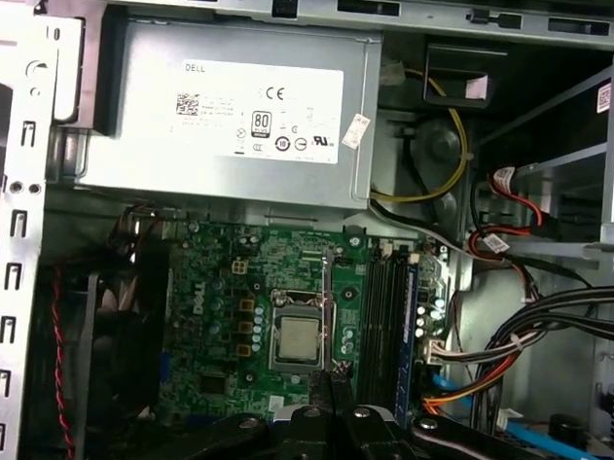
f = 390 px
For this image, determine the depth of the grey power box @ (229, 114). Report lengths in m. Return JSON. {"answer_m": 0.174}
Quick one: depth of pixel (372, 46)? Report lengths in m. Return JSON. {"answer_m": 0.174}
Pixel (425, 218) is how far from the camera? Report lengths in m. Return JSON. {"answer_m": 0.325}
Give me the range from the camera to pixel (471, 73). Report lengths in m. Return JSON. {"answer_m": 0.177}
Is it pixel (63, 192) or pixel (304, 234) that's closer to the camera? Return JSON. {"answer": "pixel (63, 192)"}
